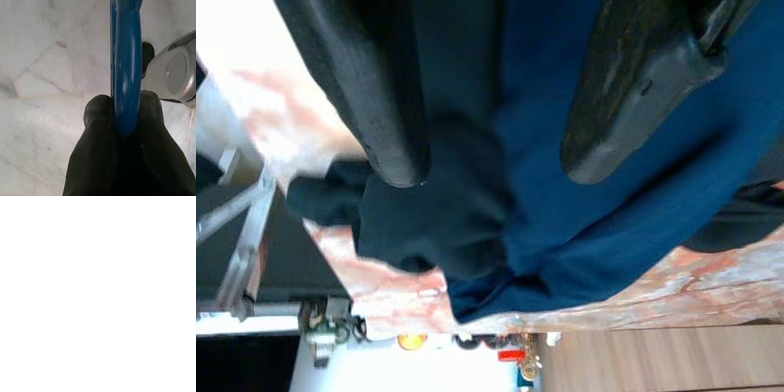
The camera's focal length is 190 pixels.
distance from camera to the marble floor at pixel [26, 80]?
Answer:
620 millimetres
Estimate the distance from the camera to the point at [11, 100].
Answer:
643 millimetres
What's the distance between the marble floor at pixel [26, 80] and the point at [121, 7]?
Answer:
606 millimetres
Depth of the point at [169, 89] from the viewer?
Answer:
279 millimetres
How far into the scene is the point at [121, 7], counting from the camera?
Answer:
64 millimetres
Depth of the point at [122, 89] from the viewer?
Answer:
65 millimetres
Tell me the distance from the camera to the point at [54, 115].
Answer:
640 millimetres
